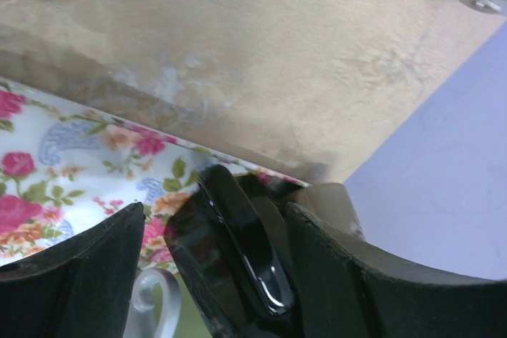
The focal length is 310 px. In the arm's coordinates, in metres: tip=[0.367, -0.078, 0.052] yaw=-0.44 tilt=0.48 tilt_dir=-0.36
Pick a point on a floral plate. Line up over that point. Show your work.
Floral plate: pixel (14, 173)
Going straight down, the gripper lands at: (179, 171)
Error right in the image ≈ -0.071 m
Error up in the image ≈ 0.033 m
Image right, in the arm's axes = (cos(yaw), sin(yaw)) = (cos(-0.44), sin(-0.44)) = (0.905, -0.426)
Image up, in the arm's axes = (-sin(yaw), cos(yaw)) = (0.426, 0.905)
Move = error right * image right + error up * image up = -0.071 * (0.905, -0.426) + 0.033 * (0.426, 0.905) = (-0.050, 0.060) m
Target = tip + move = (0.367, -0.078) + (-0.050, 0.060) = (0.317, -0.018) m
Length of the move = sqrt((-0.050)^2 + 0.060^2) = 0.078 m
Already lined up (within 0.02 m)? 0.078 >= 0.02, so no
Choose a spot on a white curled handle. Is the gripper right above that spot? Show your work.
White curled handle: pixel (171, 301)
Going straight down, the gripper lands at: (179, 171)
Error right in the image ≈ -0.026 m
Error up in the image ≈ -0.077 m
Image right, in the arm's axes = (cos(yaw), sin(yaw)) = (cos(-0.44), sin(-0.44)) = (0.905, -0.426)
Image up, in the arm's axes = (-sin(yaw), cos(yaw)) = (0.426, 0.905)
Move = error right * image right + error up * image up = -0.026 * (0.905, -0.426) + (-0.077) * (0.426, 0.905) = (-0.056, -0.059) m
Target = tip + move = (0.367, -0.078) + (-0.056, -0.059) = (0.311, -0.137) m
Length of the move = sqrt((-0.056)^2 + (-0.059)^2) = 0.081 m
Lined up (within 0.02 m)? 0.081 >= 0.02, so no
